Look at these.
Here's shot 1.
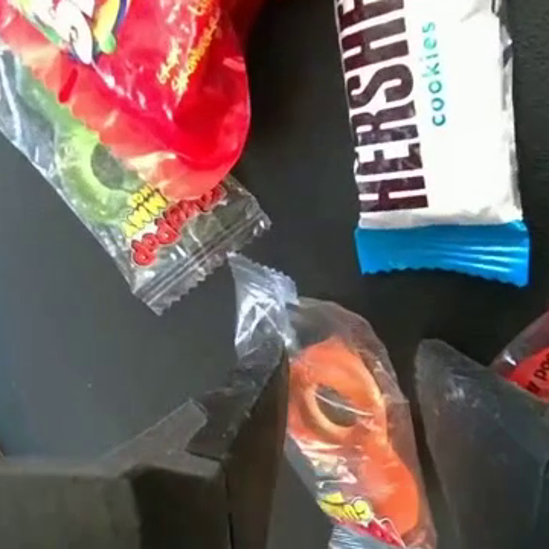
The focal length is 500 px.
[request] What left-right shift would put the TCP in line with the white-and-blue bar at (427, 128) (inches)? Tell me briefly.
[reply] About 0.4 inches right.
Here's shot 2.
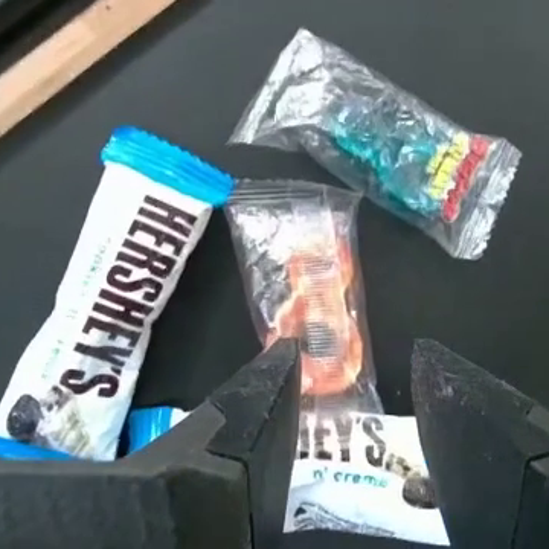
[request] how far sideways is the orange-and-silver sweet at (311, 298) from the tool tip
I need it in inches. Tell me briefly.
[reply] Should be 0.4 inches left.
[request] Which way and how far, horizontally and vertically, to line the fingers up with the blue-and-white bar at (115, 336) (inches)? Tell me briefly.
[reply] 2.3 inches left and 0.0 inches up, roughly.
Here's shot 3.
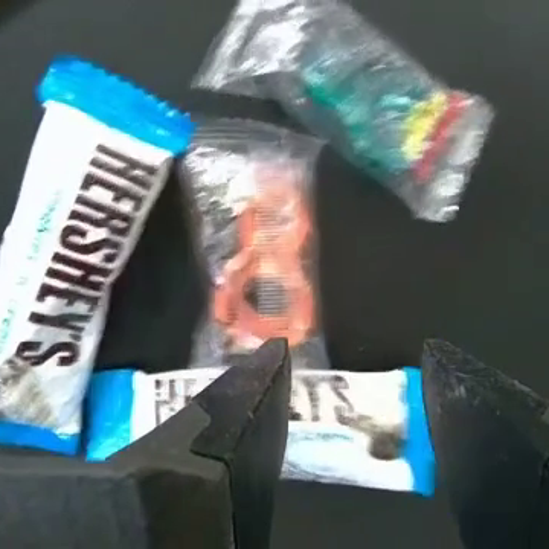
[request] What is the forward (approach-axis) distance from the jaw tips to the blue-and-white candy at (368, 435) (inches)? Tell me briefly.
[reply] I'd say 0.5 inches.
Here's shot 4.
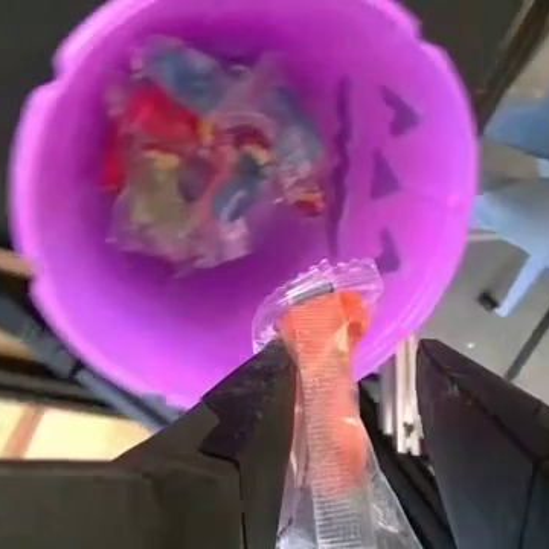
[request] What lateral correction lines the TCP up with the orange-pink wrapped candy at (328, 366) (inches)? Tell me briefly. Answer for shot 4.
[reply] Something like 0.3 inches left.
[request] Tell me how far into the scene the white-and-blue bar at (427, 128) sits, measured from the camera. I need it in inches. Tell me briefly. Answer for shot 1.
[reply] Approximately 3.4 inches.
